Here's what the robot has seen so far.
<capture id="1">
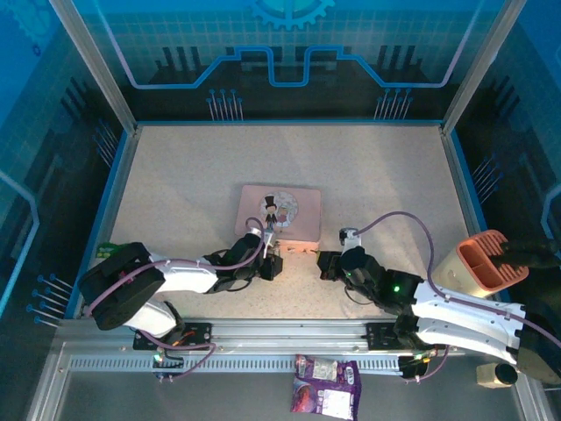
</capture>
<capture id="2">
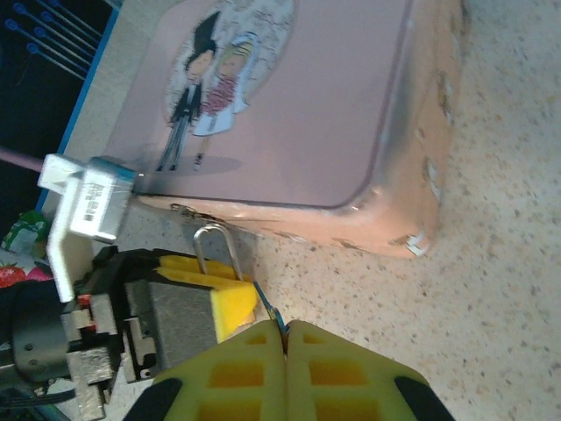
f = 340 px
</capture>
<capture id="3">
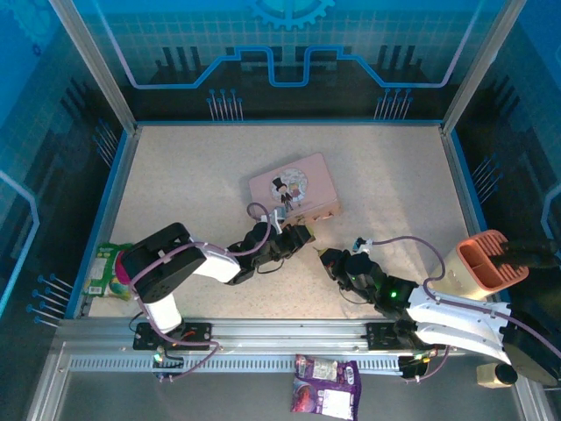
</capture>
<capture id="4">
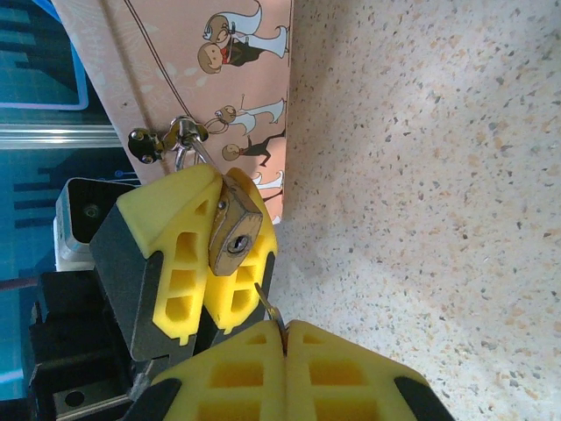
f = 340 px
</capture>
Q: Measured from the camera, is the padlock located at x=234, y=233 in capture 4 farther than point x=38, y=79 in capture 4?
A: no
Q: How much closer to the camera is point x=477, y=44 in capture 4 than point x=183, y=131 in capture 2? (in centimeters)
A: 8.8
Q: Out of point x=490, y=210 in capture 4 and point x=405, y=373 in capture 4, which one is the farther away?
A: point x=490, y=210 in capture 4
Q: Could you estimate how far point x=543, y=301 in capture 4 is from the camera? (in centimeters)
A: 11.7
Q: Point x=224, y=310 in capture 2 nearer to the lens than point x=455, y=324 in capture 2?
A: no
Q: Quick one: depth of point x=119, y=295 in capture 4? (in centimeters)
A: 12.2
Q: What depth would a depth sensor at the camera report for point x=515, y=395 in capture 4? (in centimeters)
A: 12.9
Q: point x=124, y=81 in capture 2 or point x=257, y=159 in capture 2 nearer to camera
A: point x=257, y=159 in capture 2
